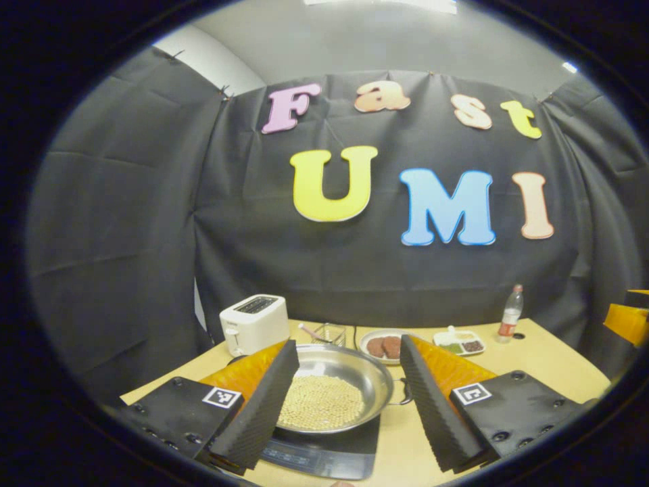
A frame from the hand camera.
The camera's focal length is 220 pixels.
Q1. Depth of the surface at (367, 134) from the viewer? [centimeters]
A1. 76.0 cm.

Q2. Ranking the surface at (430, 306) and the surface at (272, 204) by distance from the camera, which comes out farther?
A2. The surface at (272, 204).

Q3. Which of the surface at (495, 149) and the surface at (410, 344) is at the greater distance from the camera?
A3. The surface at (495, 149).

Q4. Can you tell me which is farther away, the surface at (442, 173) or the surface at (262, 239)?
A4. The surface at (262, 239).

Q5. What distance separates the surface at (430, 306) from the surface at (410, 344)? [centimeters]
A5. 66.9 cm.

